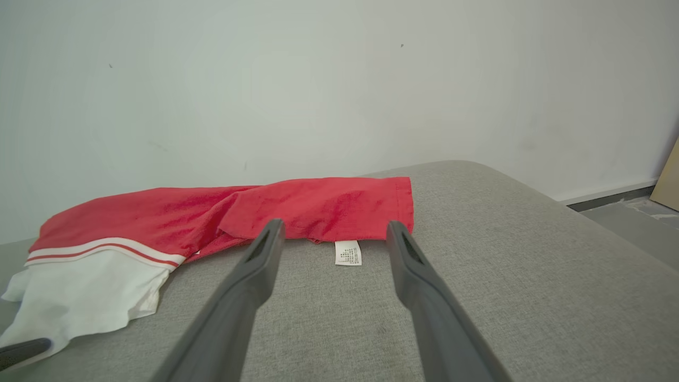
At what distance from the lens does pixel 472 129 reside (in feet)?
1.998

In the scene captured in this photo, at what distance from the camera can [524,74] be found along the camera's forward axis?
56.6cm

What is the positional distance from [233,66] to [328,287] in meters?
0.452

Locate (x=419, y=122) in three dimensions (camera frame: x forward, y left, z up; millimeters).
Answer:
(583, -188, 152)

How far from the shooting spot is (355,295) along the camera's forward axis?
0.211 m

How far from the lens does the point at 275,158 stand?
1.894 ft

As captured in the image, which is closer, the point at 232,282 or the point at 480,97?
the point at 232,282

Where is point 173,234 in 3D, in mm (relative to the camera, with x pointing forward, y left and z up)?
(264, 165, -45)

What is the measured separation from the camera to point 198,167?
1.843 feet

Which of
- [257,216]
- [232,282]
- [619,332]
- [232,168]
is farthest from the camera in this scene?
[232,168]

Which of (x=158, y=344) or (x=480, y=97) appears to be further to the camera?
(x=480, y=97)

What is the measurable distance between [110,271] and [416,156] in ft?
1.891

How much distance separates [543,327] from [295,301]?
0.594 ft

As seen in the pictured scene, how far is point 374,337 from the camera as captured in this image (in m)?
0.180

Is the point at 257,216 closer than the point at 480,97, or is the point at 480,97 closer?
the point at 257,216

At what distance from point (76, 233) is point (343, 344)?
28.2 centimetres

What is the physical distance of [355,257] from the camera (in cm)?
24.9

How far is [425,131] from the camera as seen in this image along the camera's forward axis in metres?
0.596

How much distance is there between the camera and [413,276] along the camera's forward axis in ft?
0.256

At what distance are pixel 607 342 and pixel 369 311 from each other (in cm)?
15.8

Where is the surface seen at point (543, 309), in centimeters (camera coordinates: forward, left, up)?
(18.5, -15.3, -8.7)

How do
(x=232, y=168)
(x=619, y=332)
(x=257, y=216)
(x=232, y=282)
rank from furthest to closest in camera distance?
(x=232, y=168) → (x=257, y=216) → (x=619, y=332) → (x=232, y=282)

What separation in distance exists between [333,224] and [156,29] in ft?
1.572
